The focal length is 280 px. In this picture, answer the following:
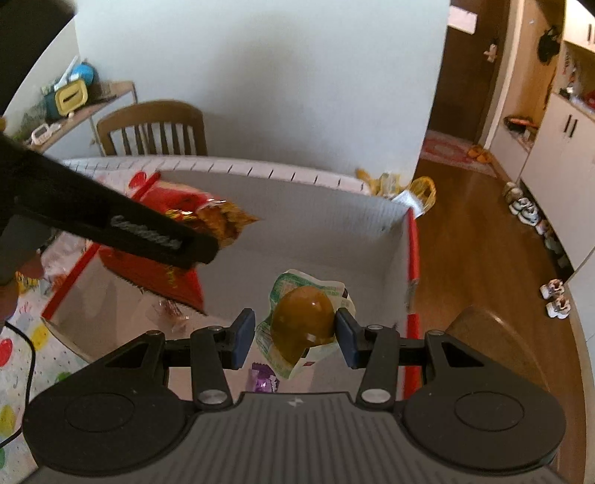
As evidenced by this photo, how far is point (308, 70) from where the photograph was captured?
0.870 metres

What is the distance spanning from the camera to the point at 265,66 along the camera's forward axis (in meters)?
0.880

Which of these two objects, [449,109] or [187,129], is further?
[449,109]

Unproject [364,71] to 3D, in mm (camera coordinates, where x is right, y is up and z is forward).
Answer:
(254, 638, 835)

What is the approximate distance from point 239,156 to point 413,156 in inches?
30.19

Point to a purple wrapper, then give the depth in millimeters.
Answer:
(264, 379), 230 millimeters

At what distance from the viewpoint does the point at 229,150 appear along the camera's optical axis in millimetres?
1192

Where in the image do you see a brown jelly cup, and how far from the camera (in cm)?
(303, 321), 12.8 cm

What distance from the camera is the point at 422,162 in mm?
1978

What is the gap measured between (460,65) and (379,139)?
5.944 ft

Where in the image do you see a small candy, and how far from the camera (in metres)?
(173, 316), 0.265 metres

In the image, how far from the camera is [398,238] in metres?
0.266

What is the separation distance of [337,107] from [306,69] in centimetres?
18.8

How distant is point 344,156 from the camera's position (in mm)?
1121

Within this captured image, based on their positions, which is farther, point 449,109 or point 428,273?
point 449,109

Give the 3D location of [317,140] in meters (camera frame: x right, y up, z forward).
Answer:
(0.092, 0.446, 1.092)

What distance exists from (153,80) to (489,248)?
1.987 m

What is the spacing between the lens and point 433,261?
1310 mm

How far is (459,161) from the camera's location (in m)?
2.023

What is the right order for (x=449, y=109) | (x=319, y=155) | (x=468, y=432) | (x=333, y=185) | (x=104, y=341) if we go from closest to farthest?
(x=468, y=432)
(x=104, y=341)
(x=333, y=185)
(x=319, y=155)
(x=449, y=109)
